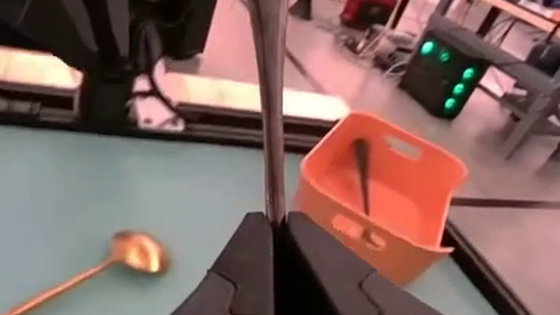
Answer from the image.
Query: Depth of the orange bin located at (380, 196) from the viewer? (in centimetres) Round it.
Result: 55 centimetres
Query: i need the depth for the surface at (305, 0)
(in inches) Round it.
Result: 155 inches
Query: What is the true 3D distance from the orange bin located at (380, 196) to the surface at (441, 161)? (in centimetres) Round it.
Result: 8 centimetres
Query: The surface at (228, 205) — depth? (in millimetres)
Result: 451 millimetres
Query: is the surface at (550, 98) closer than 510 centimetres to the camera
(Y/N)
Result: Y
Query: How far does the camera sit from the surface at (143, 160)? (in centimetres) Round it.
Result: 46 centimetres
